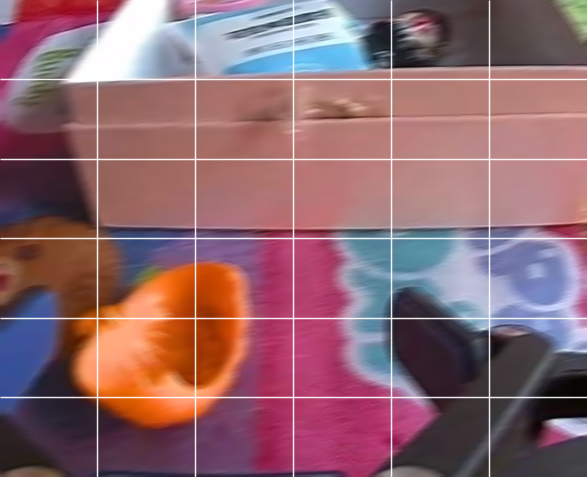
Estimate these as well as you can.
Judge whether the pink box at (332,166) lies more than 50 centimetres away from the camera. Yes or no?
No
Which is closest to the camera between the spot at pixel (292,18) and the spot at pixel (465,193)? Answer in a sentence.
Between the spot at pixel (292,18) and the spot at pixel (465,193), the one more in the foreground is the spot at pixel (465,193).
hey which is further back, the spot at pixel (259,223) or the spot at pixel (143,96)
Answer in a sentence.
As for the spot at pixel (259,223) and the spot at pixel (143,96), the farther away is the spot at pixel (259,223).
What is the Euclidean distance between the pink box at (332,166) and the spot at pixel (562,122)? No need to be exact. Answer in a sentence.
A straight line from the pink box at (332,166) to the spot at pixel (562,122) would be 8 centimetres long.
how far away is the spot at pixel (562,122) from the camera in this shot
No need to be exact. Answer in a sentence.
In this image, the depth of the spot at pixel (562,122) is roughly 21 centimetres.
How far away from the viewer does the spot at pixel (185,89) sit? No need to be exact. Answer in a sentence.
The z-distance from the camera to the spot at pixel (185,89) is 21 centimetres.
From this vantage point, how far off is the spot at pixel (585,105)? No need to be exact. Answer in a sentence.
The image puts the spot at pixel (585,105) at a depth of 20 centimetres.
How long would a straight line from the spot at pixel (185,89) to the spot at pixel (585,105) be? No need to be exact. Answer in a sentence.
As the crow flies, the spot at pixel (185,89) to the spot at pixel (585,105) is 14 centimetres.
